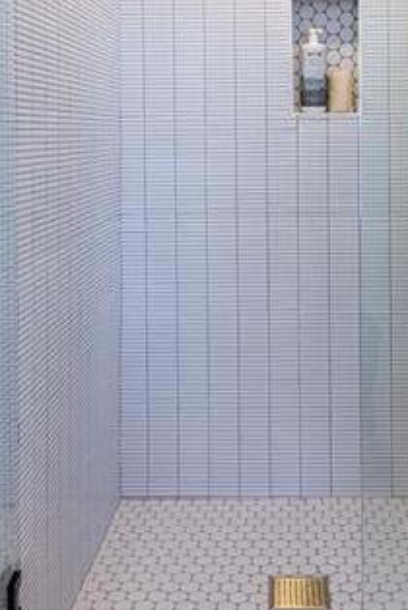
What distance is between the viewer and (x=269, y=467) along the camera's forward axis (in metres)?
2.64

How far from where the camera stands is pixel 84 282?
2.11 metres

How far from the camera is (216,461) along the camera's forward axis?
265cm

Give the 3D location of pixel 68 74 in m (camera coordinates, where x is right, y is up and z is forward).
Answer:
(-0.33, 0.56, 1.88)

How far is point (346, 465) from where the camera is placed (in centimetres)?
260

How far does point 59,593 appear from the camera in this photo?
1.96 metres

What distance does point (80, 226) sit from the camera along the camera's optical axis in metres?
2.04

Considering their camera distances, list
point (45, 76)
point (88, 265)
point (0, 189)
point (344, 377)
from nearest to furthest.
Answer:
point (0, 189) → point (45, 76) → point (88, 265) → point (344, 377)

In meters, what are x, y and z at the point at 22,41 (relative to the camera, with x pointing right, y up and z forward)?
(-0.36, 0.53, 1.53)

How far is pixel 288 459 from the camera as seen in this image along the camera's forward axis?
8.60 feet

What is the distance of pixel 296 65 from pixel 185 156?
464 millimetres

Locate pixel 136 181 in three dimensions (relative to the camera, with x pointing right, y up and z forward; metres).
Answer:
(-0.21, 0.40, 2.51)

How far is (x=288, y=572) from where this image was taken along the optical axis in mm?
2196

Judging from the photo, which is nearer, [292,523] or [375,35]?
[375,35]

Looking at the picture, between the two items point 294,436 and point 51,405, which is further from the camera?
point 294,436

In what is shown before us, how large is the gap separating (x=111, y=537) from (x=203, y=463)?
36cm

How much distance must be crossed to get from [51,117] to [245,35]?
88 cm

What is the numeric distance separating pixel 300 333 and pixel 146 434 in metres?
0.58

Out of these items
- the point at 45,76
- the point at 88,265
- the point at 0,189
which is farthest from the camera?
the point at 88,265

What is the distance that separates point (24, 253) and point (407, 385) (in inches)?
35.1

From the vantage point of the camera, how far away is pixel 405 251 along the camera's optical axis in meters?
1.69

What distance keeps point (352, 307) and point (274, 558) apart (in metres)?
0.75

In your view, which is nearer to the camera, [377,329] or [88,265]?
[377,329]
